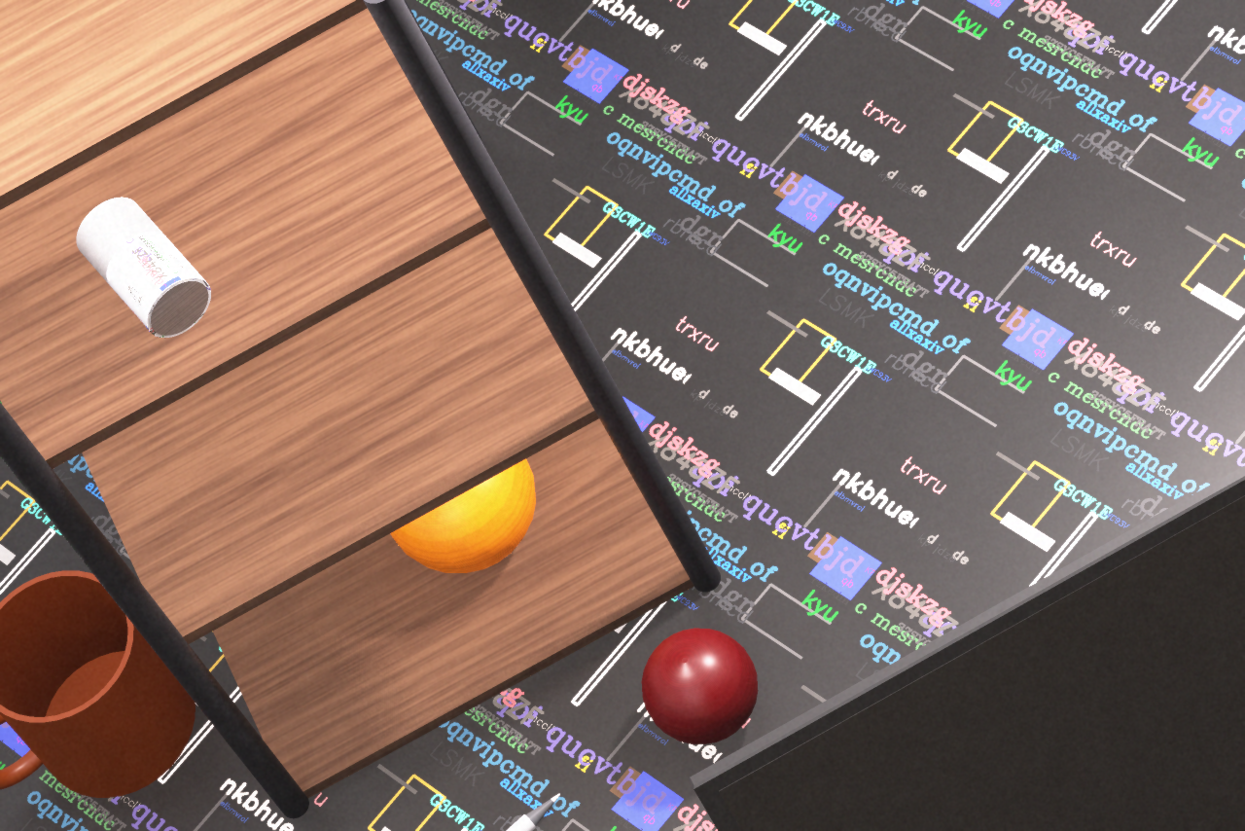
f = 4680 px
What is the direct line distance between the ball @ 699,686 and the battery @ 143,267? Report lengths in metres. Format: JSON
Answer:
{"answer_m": 0.37}
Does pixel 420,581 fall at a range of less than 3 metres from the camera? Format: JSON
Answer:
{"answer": true}
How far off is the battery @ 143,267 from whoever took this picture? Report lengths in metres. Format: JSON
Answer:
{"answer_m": 2.05}
